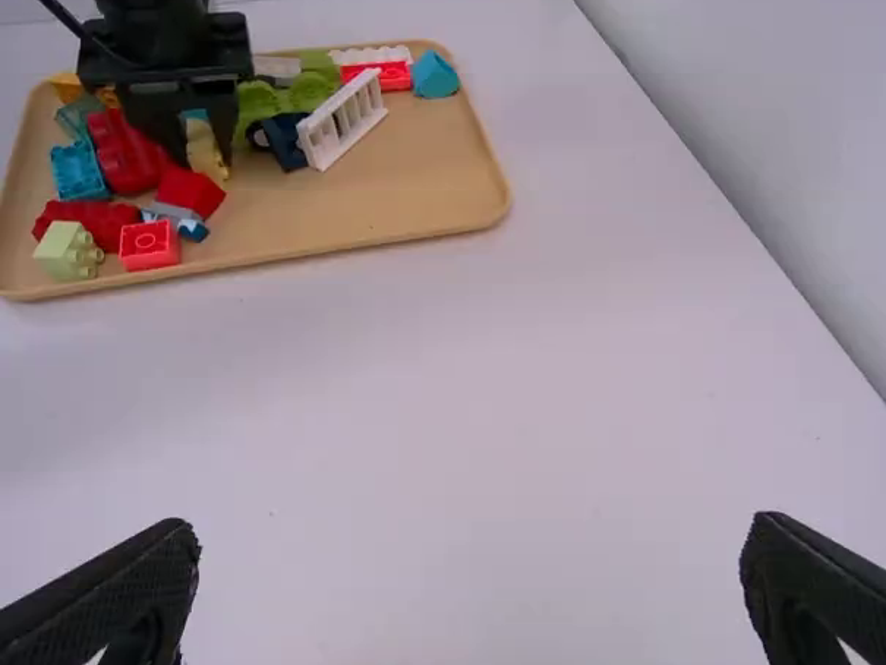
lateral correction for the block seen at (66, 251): left
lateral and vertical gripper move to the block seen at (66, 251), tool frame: 27 centimeters left and 4 centimeters down
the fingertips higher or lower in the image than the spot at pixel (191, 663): higher
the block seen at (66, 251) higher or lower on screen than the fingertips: higher
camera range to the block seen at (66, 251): 38 centimeters
